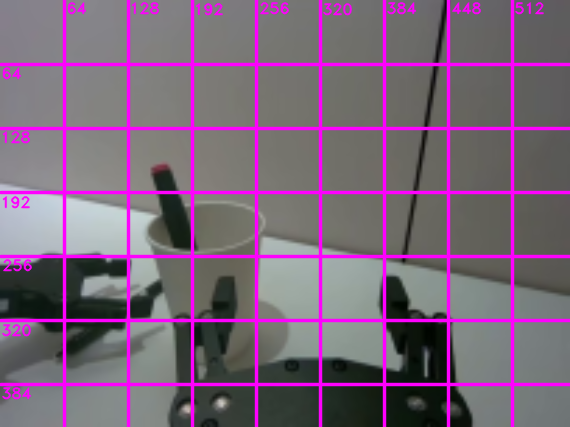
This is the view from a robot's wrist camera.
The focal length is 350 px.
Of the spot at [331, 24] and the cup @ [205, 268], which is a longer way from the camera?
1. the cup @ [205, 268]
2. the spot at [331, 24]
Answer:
2
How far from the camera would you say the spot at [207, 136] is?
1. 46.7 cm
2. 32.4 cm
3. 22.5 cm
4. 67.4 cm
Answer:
1
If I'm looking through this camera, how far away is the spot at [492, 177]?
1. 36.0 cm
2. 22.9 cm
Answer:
1
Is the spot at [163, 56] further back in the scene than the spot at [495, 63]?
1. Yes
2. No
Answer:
1
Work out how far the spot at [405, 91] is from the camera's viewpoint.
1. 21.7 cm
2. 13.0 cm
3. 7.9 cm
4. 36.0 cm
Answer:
4
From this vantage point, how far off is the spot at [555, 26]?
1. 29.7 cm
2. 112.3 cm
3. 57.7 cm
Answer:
1
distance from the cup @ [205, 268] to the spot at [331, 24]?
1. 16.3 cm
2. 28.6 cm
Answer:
2
